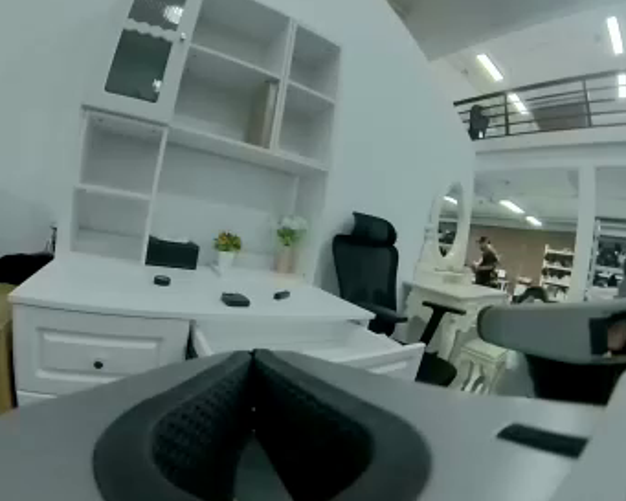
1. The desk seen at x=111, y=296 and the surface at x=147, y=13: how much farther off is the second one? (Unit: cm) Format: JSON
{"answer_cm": 10.0}
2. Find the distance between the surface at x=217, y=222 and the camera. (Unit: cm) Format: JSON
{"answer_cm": 116.6}
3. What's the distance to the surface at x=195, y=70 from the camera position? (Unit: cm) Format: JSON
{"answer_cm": 91.0}
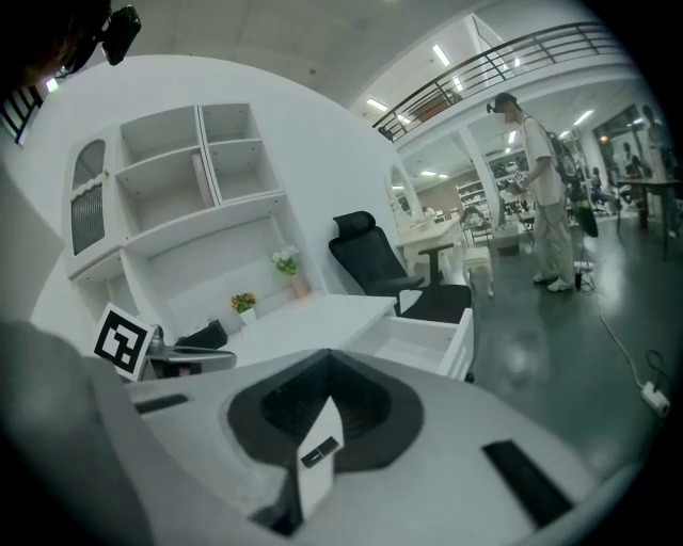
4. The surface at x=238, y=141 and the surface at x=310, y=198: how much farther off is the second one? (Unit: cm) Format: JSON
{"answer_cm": 44.3}
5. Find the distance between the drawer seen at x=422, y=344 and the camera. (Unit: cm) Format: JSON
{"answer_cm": 38.1}
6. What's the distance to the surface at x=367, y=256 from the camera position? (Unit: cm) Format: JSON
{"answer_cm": 106.7}
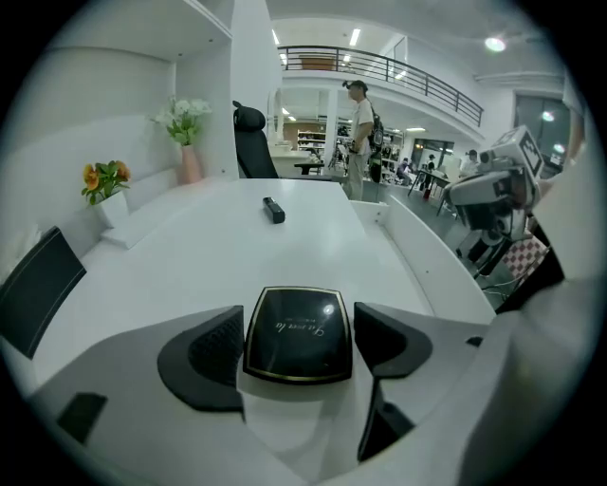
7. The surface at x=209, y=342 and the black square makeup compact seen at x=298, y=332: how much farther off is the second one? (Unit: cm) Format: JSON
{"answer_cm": 4.6}
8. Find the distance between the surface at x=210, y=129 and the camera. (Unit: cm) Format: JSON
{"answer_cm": 36.0}
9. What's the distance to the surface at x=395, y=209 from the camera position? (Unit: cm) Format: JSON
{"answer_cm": 42.2}
